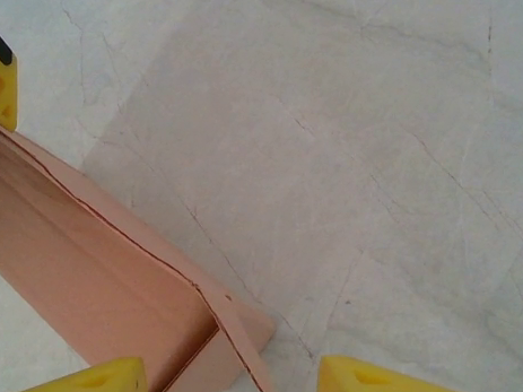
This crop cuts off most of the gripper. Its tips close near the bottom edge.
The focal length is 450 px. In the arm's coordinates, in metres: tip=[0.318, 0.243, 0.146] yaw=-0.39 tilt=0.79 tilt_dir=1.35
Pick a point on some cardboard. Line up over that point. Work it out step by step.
Cardboard: at (107, 282)
Where the gripper would land: (276, 369)
Offset right in the image: about -0.045 m
Offset up in the image: about 0.028 m
Image right, in the arm's axes = (cos(yaw), sin(yaw)) = (cos(-0.39), sin(-0.39)) = (0.925, -0.380)
Image up, in the arm's axes = (-sin(yaw), cos(yaw)) = (0.380, 0.925)
Move = offset right * image right + offset up * image up = -0.045 * (0.925, -0.380) + 0.028 * (0.380, 0.925) = (-0.031, 0.043) m
Target = tip + move = (0.318, 0.243) + (-0.031, 0.043) = (0.287, 0.286) m
Distance to move = sqrt((-0.031)^2 + 0.043^2) = 0.053 m
Lined up before the move (within 0.02 m)? 0.053 >= 0.02, so no
